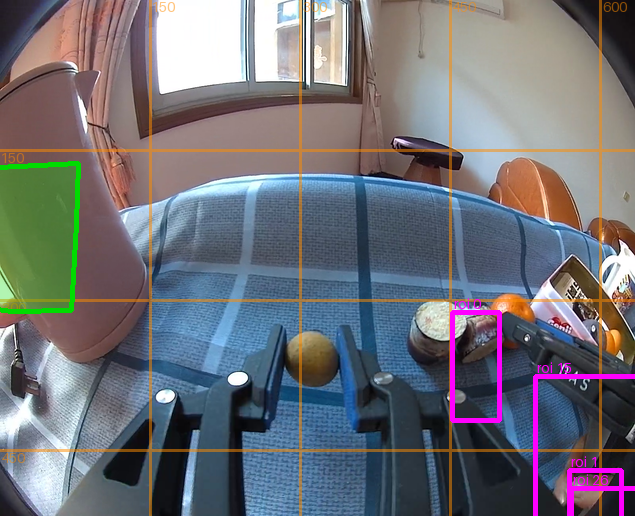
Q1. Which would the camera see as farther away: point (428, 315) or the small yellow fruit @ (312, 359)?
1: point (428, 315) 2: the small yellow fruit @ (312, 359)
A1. 1

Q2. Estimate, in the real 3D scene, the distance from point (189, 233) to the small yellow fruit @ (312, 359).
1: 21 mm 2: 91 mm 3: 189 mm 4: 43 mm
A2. 3

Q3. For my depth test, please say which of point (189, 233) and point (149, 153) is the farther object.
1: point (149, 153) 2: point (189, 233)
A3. 1

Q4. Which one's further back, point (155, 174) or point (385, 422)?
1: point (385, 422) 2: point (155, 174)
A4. 2

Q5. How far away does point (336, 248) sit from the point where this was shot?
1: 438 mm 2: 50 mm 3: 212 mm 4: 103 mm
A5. 3

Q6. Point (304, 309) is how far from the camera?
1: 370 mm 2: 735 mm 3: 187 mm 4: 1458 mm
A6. 3

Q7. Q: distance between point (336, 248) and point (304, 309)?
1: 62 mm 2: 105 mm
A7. 1

